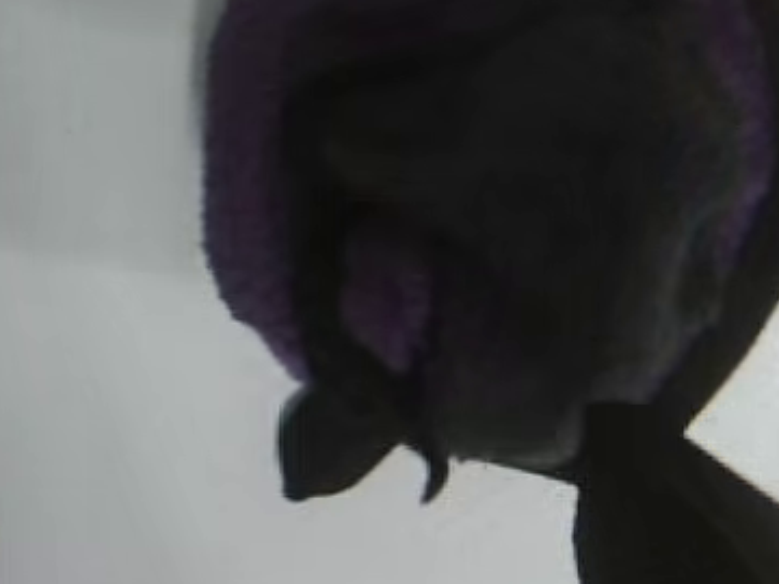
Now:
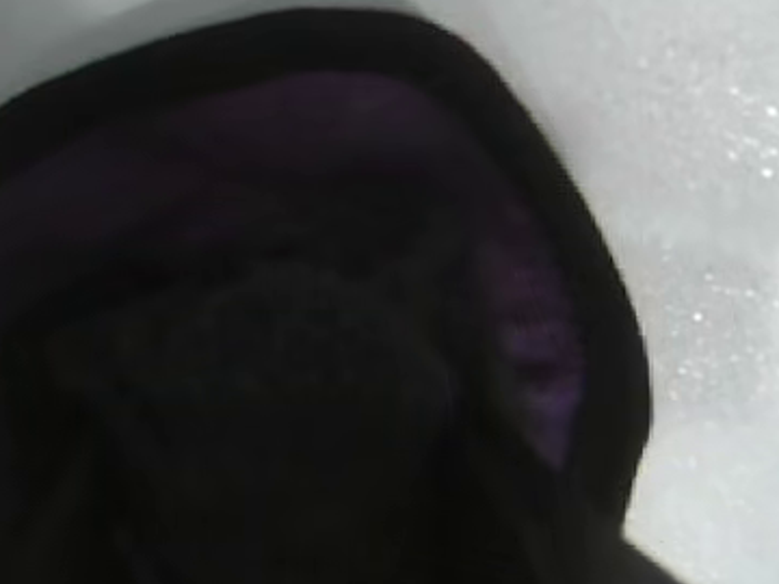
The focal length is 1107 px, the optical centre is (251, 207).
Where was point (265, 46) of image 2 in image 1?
out of view
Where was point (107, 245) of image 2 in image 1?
[401, 10]
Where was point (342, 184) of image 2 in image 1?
out of view
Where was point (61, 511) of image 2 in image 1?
on the gripper
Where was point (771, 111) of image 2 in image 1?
out of view
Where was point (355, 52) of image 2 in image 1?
out of view
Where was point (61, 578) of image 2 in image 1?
on the gripper
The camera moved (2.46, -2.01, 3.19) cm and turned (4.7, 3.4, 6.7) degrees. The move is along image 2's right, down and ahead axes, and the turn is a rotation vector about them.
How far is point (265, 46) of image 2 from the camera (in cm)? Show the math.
Same point in image 1: out of view, so can't triangulate
Estimated depth ≈ 12.5 cm
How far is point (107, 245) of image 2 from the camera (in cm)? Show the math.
Same point in image 1: (401, 10)
Lens distortion: small
Corrected for the turn = (401, 10) rotated by (-4.7, -3.4, -6.7) degrees = (315, 91)
Parallax in x = 315 − 107 = 208 px
Pixels from centre = 315 − 251 = 64 px
Depth = (focal length × move right − pixels from centre × move ahead) ÷ parallax = (1107 × 2.46 − 64 × 3.19) ÷ 208 = (2723.22 − 204.16) ÷ 208 = 2519.06 ÷ 208 = 12.1 cm
